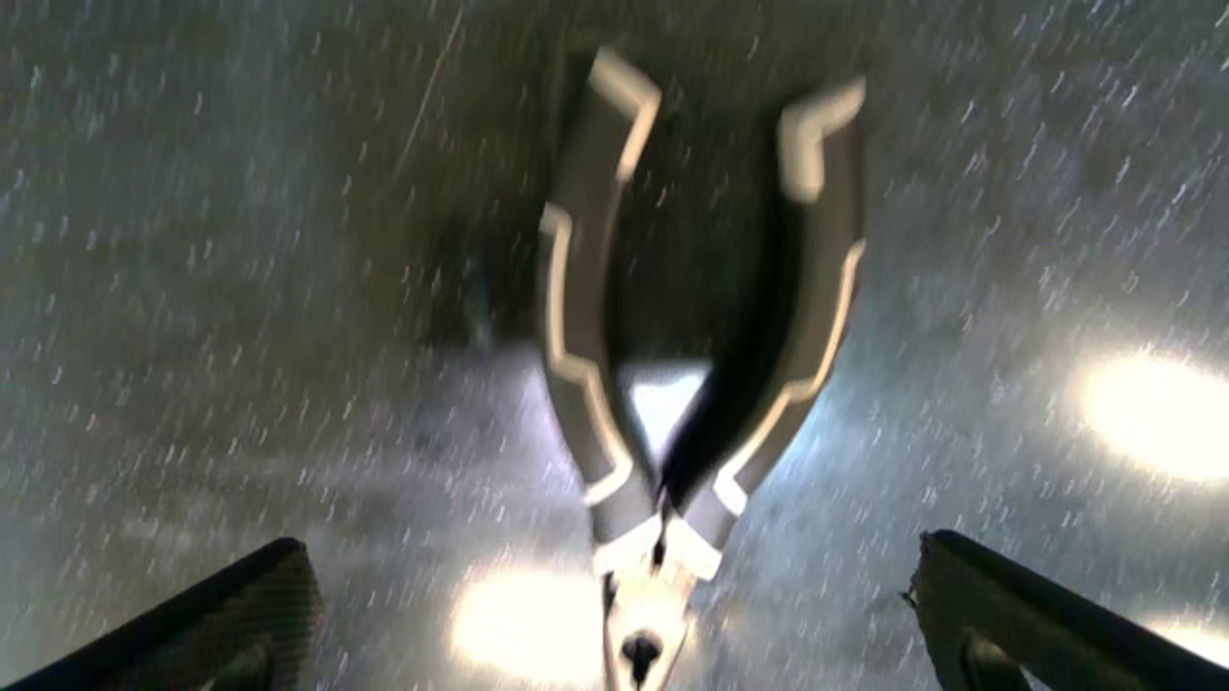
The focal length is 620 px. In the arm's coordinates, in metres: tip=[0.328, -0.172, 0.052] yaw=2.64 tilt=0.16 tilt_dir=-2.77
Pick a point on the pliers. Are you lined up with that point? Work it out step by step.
Pliers: at (663, 511)
Going straight down, the gripper lands at: (597, 485)
Gap right in the picture ≈ 0.014 m
Gap up in the picture ≈ -0.011 m
Picture right, in the arm's axes = (cos(yaw), sin(yaw)) = (cos(2.64), sin(2.64)) = (-0.877, 0.481)
Picture up, in the arm's axes = (-sin(yaw), cos(yaw)) = (-0.481, -0.877)
Move = gap right × picture right + gap up × picture up = 0.014 × (-0.877, 0.481) + (-0.011) × (-0.481, -0.877) = (-0.007, 0.016) m
New position = tip + move = (0.328, -0.172) + (-0.007, 0.016) = (0.321, -0.156) m
Distance to move = √((-0.007)² + 0.016²) = 0.017 m
Lined up (within 0.02 m)? 0.017 < 0.02, so yes
